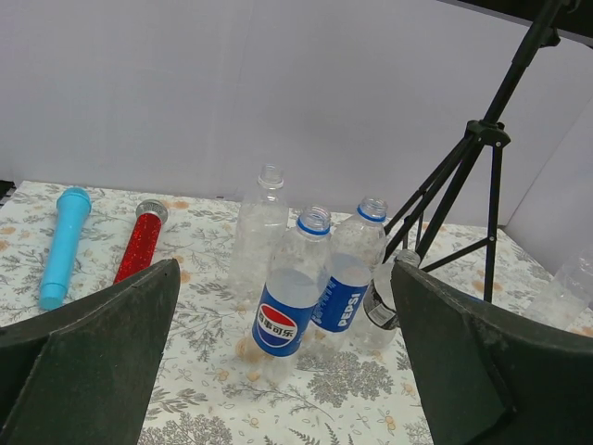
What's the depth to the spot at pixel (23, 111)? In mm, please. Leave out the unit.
594
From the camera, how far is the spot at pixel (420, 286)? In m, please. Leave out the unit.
0.121
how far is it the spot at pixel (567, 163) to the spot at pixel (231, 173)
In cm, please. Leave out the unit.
78.9
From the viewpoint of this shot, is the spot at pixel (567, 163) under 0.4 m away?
nope
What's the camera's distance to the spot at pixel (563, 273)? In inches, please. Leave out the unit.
23.2
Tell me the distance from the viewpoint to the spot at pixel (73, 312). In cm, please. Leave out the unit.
9.0
